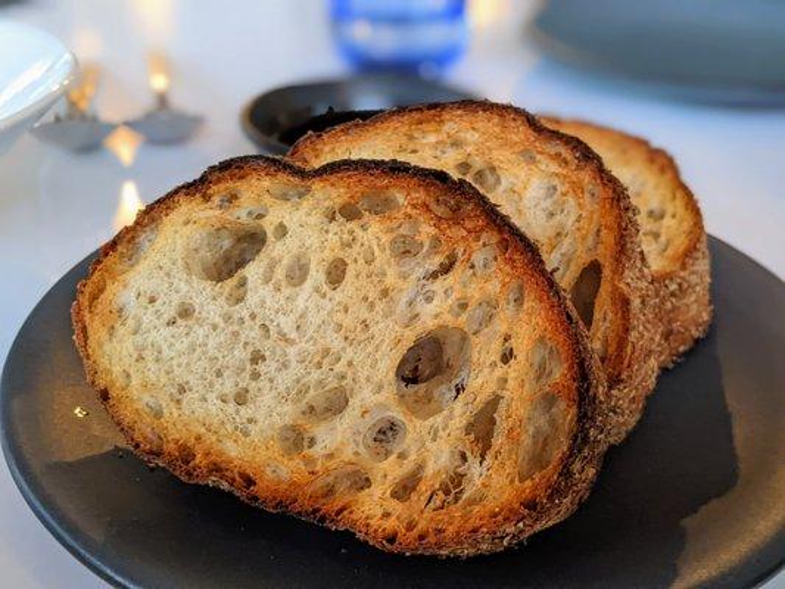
Q1. Please compare the small dark bowl and the toasted bread slice at (346, 355) and say which is nearer to the camera. Reply in plain English.
A1. The toasted bread slice is nearer.

Q2. Between the toasted bread slice at (346, 355) and the small dark bowl at (332, 106), what's the distance (millimeters)? Roughly is fine. Reply in plain English.
A2. Just about 215 mm.

Q3. What is the longest measurement of the toasted bread slice at (346, 355) (millimeters)? Roughly is fine. Reply in plain English.
A3. 125 mm or so.

